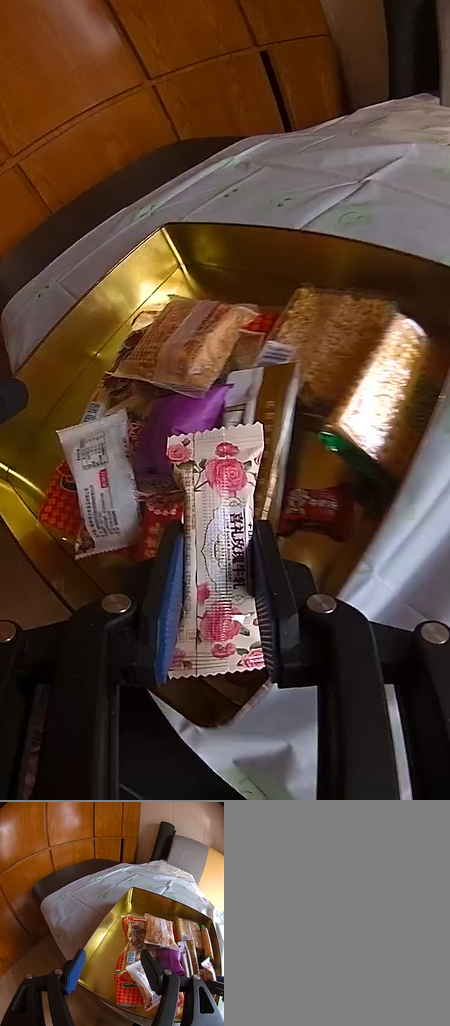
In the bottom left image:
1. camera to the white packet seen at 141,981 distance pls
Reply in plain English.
In this image, the depth of the white packet seen at 141,981 is roughly 13.7 cm.
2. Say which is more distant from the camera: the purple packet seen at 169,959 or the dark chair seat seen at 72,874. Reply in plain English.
Of the purple packet seen at 169,959 and the dark chair seat seen at 72,874, the camera is farther from the dark chair seat.
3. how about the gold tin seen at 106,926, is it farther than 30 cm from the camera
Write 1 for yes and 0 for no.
0
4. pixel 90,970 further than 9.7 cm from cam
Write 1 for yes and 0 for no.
1
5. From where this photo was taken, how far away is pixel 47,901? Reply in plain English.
From the viewpoint of this photo, pixel 47,901 is 33.6 cm away.
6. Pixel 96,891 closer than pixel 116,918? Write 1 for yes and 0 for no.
0
